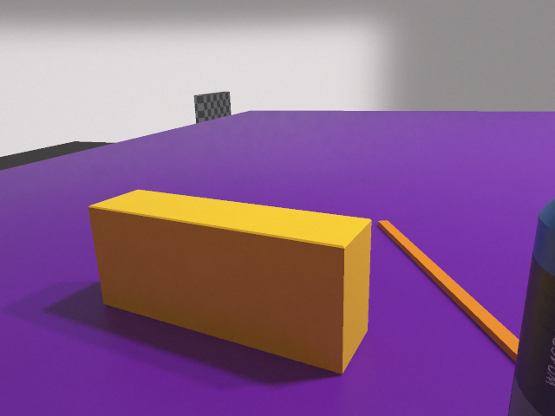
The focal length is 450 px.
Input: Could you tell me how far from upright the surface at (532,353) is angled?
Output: 0°.
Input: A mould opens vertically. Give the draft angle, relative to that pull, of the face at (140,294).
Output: 0°.
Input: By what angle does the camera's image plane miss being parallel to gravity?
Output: 17°.
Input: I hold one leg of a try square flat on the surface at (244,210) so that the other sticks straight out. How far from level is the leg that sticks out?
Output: 90°.
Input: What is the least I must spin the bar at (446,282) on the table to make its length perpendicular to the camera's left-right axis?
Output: 6°.
